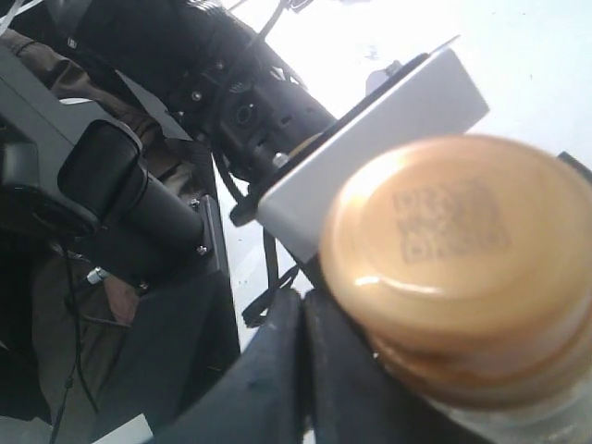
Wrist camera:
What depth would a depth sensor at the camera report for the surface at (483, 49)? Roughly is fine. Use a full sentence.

Measured from the camera, the surface at (483, 49) is 47 centimeters away.

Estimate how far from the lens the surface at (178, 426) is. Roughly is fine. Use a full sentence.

The camera sees the surface at (178, 426) at a depth of 6 centimeters.

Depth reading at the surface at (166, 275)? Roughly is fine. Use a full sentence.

Along the camera's viewing axis, the surface at (166, 275) is 46 centimeters out.

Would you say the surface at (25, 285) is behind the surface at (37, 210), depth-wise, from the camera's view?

Yep.

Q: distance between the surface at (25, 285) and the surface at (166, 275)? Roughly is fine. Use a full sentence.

Going straight from the surface at (25, 285) to the surface at (166, 275) covers 55 centimeters.

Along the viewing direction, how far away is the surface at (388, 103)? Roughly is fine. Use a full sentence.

The estimated depth of the surface at (388, 103) from the camera is 13 centimeters.

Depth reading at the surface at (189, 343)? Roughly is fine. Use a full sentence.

In this image, the depth of the surface at (189, 343) is roughly 40 centimeters.

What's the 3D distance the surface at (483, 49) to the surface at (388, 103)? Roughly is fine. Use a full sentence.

The vector from the surface at (483, 49) to the surface at (388, 103) has a length of 40 centimeters.

